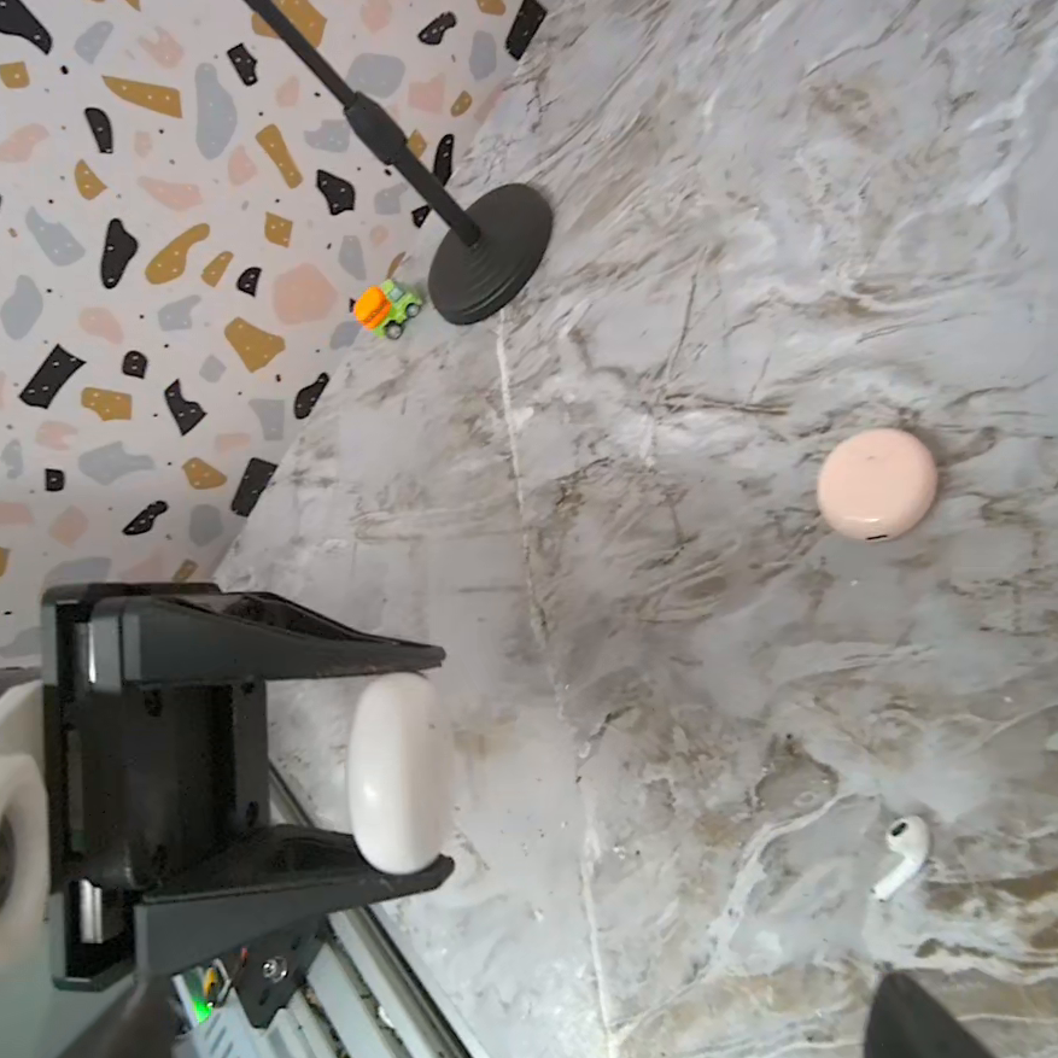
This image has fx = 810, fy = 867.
Q: what is distance between the closed pink case located at (875, 484) and the white round charging case located at (402, 772)
A rough figure will do.
A: 26 centimeters
Q: At what distance from the camera does the white round charging case located at (402, 772) appear? A rough figure will do.
A: 20 centimeters
